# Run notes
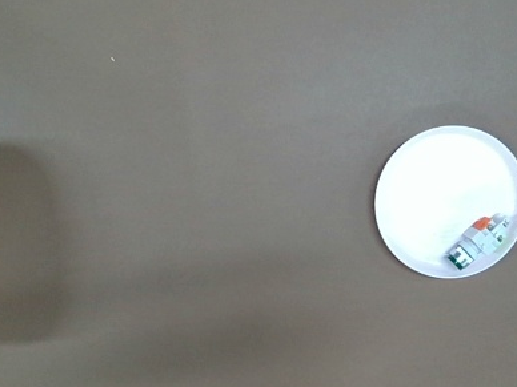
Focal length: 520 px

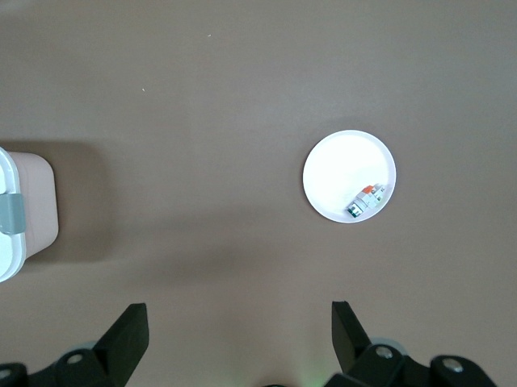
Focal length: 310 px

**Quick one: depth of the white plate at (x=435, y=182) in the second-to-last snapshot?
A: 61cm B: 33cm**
A

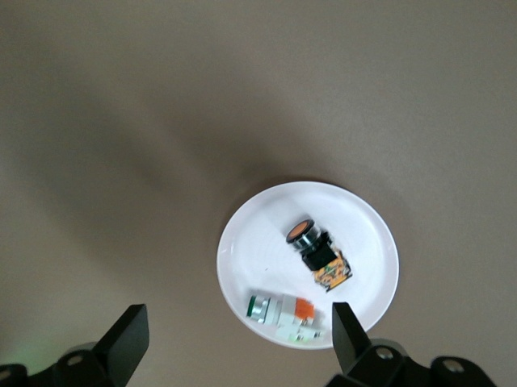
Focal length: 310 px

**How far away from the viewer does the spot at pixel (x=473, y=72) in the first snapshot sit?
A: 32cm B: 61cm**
B

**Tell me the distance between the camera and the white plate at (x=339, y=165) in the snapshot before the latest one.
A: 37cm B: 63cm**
B

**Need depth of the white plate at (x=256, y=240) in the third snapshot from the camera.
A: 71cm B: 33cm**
B

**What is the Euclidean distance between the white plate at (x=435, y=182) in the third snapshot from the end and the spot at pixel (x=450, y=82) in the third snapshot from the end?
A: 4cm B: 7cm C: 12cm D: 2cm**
C

